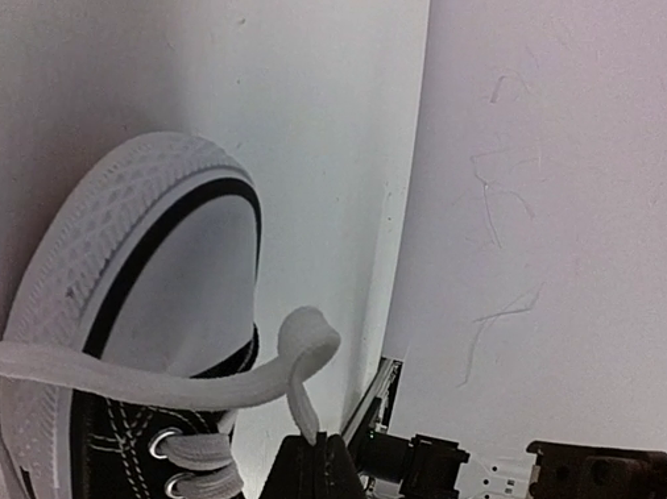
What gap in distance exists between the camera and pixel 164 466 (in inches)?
3.70

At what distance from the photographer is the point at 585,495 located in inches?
4.42

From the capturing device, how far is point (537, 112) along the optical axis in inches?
23.02

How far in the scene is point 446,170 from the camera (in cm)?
63.6

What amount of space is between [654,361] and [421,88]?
0.57 metres

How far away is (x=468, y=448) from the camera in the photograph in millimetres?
699

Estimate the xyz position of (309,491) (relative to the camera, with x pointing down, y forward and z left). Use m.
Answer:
(0.044, 0.073, 0.004)

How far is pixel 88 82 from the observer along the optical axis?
0.318 ft

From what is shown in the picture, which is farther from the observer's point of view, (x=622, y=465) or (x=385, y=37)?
(x=385, y=37)

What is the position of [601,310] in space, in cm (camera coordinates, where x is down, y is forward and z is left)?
(9.7, 59.8, -40.7)

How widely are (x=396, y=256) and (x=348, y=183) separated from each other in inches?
11.72

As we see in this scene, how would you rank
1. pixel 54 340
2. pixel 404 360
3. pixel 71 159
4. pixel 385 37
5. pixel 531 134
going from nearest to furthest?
pixel 54 340 < pixel 71 159 < pixel 385 37 < pixel 531 134 < pixel 404 360

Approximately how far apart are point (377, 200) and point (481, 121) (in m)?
0.28

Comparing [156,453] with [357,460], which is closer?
[156,453]

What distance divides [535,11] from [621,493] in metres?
0.66

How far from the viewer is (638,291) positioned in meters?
0.57

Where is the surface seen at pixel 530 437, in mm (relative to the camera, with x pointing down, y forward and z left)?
(318, 660, -329)

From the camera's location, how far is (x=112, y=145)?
4.37 inches

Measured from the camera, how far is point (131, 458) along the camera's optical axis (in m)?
0.09

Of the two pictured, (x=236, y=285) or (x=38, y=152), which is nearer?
(x=38, y=152)

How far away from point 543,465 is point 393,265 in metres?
0.48

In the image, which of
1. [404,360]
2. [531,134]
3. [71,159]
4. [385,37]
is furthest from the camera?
[404,360]

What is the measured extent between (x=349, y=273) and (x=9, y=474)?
32.4cm
